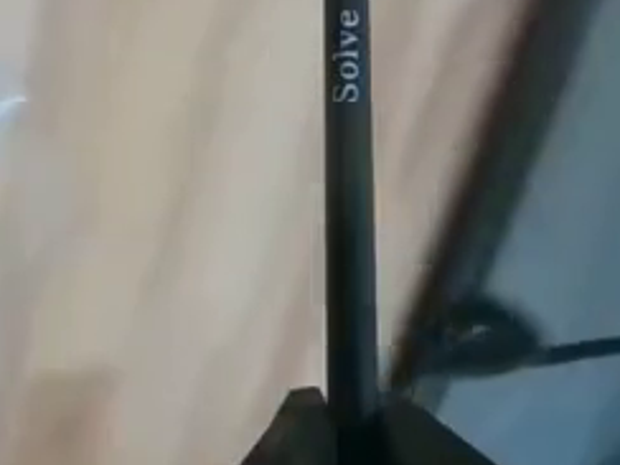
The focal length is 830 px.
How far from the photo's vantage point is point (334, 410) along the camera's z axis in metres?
0.095

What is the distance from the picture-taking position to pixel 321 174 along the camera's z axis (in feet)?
1.223

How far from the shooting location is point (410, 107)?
1.293 ft

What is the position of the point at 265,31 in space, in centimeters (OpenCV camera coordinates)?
(-1.8, -7.7, 32.3)

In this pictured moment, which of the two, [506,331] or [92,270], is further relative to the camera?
[506,331]

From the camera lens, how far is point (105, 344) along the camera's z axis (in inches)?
13.15

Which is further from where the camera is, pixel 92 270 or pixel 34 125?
pixel 92 270

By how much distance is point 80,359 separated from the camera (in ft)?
1.077

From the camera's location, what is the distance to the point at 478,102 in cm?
42.4

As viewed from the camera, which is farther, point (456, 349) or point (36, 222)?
point (456, 349)

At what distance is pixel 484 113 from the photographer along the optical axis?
16.90 inches

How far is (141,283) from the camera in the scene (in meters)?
0.333

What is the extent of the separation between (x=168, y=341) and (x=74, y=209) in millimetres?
83

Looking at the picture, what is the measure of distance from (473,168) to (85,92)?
0.226 m

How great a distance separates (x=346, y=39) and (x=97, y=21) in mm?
194

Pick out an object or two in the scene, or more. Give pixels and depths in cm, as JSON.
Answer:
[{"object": "slim black-handled brush", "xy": [344, 120], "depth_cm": 10.3}]

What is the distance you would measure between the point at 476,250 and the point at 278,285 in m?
0.126

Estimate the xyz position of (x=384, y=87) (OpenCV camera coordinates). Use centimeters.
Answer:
(3.3, -6.5, 37.7)
